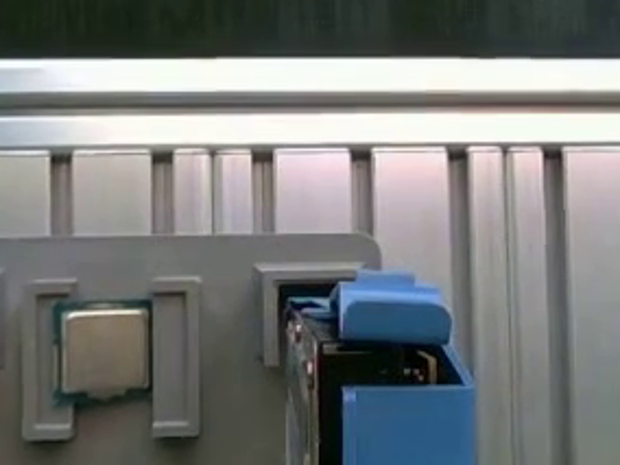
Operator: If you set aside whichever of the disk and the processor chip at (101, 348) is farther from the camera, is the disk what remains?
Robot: yes
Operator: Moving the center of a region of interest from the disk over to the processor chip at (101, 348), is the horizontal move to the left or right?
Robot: left
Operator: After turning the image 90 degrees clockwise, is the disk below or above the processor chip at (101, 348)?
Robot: below
